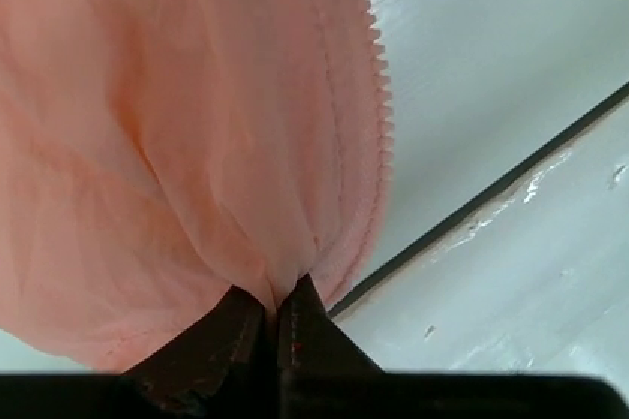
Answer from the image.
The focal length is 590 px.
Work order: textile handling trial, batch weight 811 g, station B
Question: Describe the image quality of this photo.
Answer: Slightly soft and low resolution

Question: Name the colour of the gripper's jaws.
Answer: Black

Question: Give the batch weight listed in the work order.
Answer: 811 g

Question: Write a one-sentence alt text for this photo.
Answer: A gripper pinches thin peach-pink fabric with a scalloped edge above a glossy white surface with a dark gap.

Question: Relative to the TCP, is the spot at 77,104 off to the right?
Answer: Nope.

